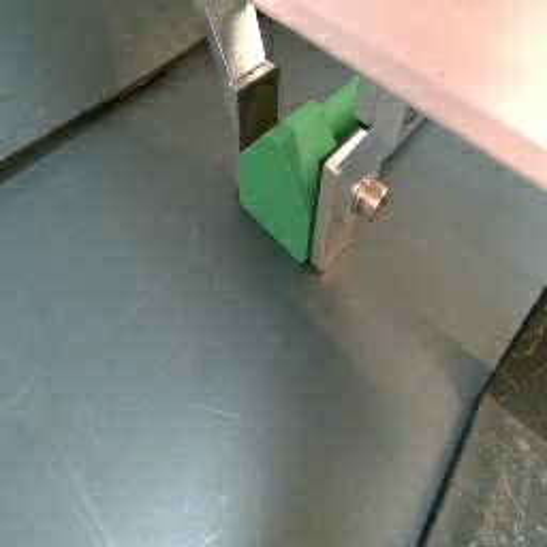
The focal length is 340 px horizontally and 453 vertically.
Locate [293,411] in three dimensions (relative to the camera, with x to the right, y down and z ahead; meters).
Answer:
(0.009, 0.034, 0.112)

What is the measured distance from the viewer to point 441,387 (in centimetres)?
11.5

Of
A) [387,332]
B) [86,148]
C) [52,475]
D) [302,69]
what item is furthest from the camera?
[302,69]

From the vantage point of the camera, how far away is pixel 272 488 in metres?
0.10

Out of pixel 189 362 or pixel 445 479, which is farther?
pixel 189 362

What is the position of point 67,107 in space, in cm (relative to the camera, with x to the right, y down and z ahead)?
(-10.5, -6.6, 17.4)

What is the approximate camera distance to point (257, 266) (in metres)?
0.14

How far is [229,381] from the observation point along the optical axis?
0.12m

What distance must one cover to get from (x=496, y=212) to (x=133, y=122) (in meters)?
0.19

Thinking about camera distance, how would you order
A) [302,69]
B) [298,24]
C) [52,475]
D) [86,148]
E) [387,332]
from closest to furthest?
[298,24]
[52,475]
[387,332]
[86,148]
[302,69]

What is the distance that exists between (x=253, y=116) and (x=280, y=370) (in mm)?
76

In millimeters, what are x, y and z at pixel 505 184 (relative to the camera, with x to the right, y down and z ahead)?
(117, -34, 163)

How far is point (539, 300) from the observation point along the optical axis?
100mm

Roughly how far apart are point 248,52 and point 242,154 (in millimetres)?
29

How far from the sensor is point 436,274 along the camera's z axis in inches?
5.42

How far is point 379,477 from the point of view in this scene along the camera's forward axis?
0.10 meters

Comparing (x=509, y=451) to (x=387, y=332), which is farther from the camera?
(x=387, y=332)

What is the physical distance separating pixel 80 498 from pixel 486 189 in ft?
0.63

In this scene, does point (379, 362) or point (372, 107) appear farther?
point (379, 362)

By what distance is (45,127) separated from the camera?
0.555 ft

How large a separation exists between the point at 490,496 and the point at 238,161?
0.12 meters

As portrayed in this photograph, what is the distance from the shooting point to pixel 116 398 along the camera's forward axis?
0.374 ft

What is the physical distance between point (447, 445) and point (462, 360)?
0.03 m
